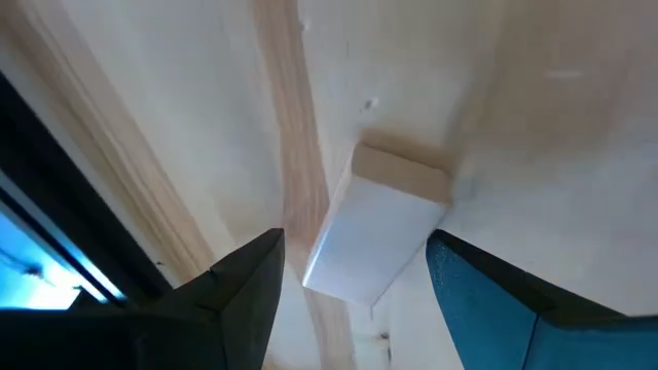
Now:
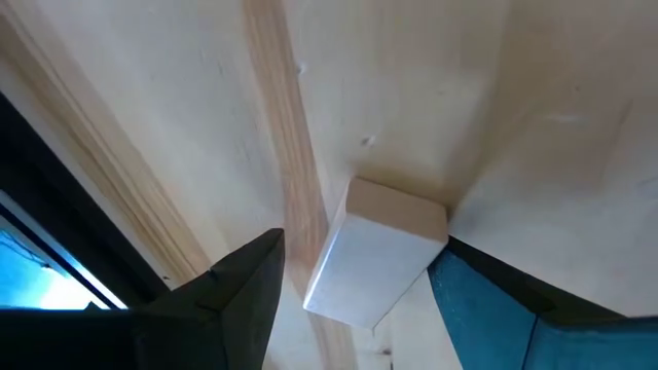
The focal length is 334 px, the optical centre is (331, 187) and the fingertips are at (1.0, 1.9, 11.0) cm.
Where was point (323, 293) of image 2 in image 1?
[321, 270]
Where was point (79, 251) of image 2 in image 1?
[78, 237]
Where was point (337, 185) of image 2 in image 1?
[340, 154]
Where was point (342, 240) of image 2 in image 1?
[345, 210]
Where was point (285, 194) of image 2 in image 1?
[285, 168]
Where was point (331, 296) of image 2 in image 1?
[329, 274]
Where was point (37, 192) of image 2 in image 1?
[36, 175]
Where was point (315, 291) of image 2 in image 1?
[313, 269]
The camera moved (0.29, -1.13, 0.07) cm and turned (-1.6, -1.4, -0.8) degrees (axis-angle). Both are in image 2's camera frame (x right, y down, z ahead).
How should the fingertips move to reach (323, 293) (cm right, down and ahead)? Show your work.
Match in image 1: (321, 270)
Lens distortion: small
Without the rotation = (321, 270) rotated by (1.6, 1.4, 0.8) degrees = (328, 260)
Shift in y = 260 − 293 = -33 px
Pixels from centre = 260 − 187 = 73 px
Depth = (focal length × move down − pixels from centre × move ahead) / shift = (334 × (-1.13) − 73 × 0.07) / (-33) = (-377.42 − 5.11) / (-33) = -382.53 / (-33) = 11.6 cm
Right of the camera = (x − centre x) × depth / focal length = (323 − 331) × 11.6 / 334 = -0.3 cm
Down from the camera = (y − centre y) × depth / focal length = (293 − 187) × 11.6 / 334 = 3.7 cm
Offset = (right, down, depth) − fingertips = (-0.3, 3.7, 11.6) − (1.0, 1.9, 11.0) = (-1.3, 1.8, 0.6) cm
Would the fingertips close on that exact spot? no
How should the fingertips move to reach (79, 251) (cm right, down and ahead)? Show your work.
Match in image 1: (78, 237)
Lens distortion: small
Without the rotation = (78, 237) rotated by (1.6, 1.4, 0.8) degrees = (91, 223)
Shift in y = 223 − 251 = -28 px
Pixels from centre = 223 − 187 = 36 px
Depth = (focal length × move down − pixels from centre × move ahead) / shift = (334 × (-1.13) − 36 × 0.07) / (-28) = (-377.42 − 2.52) / (-28) = -379.94 / (-28) = 13.6 cm
Right of the camera = (x − centre x) × depth / focal length = (79 − 331) × 13.6 / 334 = -10.3 cm
Down from the camera = (y − centre y) × depth / focal length = (251 − 187) × 13.6 / 334 = 2.6 cm
Offset = (right, down, depth) − fingertips = (-10.3, 2.6, 13.6) − (1.0, 1.9, 11.0) = (-11.3, 0.7, 2.6) cm
Would the fingertips close on that exact spot? no
